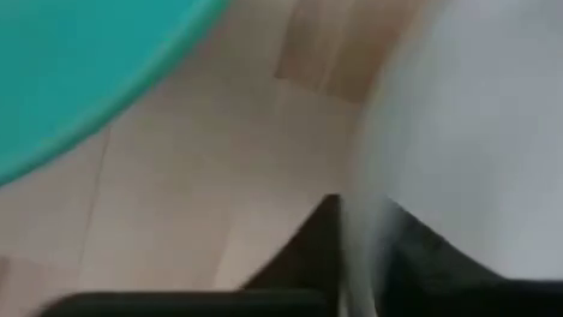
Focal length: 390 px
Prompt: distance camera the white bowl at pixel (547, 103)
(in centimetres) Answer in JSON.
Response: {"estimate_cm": 12.2}

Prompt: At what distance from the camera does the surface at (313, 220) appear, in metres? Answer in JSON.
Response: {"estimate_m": 0.087}

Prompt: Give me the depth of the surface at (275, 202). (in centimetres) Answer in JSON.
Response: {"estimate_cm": 13.0}

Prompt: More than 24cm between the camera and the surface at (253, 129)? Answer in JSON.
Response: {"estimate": false}

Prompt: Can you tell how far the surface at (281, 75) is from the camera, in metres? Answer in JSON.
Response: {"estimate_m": 0.120}

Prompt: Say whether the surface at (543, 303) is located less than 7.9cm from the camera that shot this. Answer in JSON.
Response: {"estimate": true}

